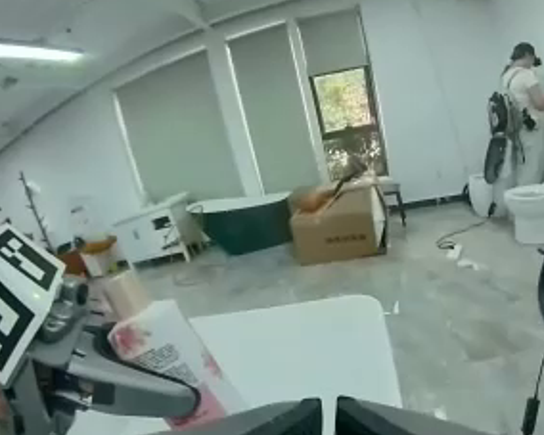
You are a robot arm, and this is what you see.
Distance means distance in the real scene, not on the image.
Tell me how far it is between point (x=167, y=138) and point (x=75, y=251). About 2.16 m
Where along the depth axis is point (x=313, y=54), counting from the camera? About 3.26 m
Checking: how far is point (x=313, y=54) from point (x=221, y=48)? About 1.10 m
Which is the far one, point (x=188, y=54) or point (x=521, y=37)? Point (x=188, y=54)
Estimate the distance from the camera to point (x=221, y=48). About 3.36 m
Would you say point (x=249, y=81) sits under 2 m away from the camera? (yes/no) No
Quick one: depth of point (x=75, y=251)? About 4.05 m
